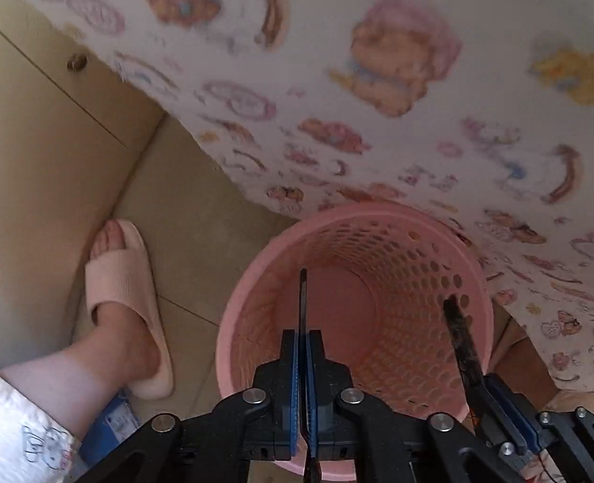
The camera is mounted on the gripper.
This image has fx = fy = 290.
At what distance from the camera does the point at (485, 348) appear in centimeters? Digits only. 21.1
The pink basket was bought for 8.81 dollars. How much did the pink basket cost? 8.81 dollars
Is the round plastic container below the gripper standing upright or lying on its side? It is standing upright with its open top facing the camera.
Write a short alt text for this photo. A robot gripper hovers over a pink basket on a tiled floor, beside a patterned cloth and a person's foot.
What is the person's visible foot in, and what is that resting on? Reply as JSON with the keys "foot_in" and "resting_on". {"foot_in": "slipper", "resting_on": "tiled floor"}
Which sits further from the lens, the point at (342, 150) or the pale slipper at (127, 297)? pale slipper at (127, 297)
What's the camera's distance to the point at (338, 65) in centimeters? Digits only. 6.7
